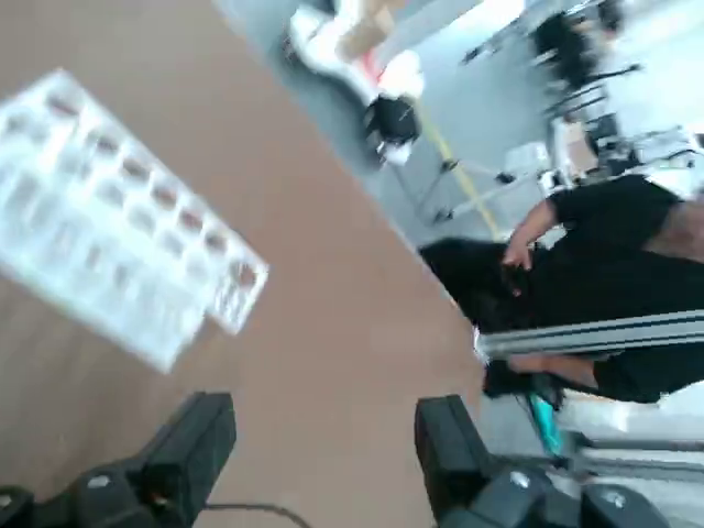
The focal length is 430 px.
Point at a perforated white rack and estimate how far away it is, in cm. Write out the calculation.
Location: (101, 268)
Edges: (45, 297), (165, 168)
Span in the image = √((165 − 45)² + (297 − 168)²) = 176 px
Real span ≈ 14.6 cm
Distance from the camera = focal length × real span ÷ span in the image = 430 × 14.6 ÷ 176 = 35.7 cm
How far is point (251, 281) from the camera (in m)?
0.390
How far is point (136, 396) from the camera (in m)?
0.383
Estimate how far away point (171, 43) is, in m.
0.491
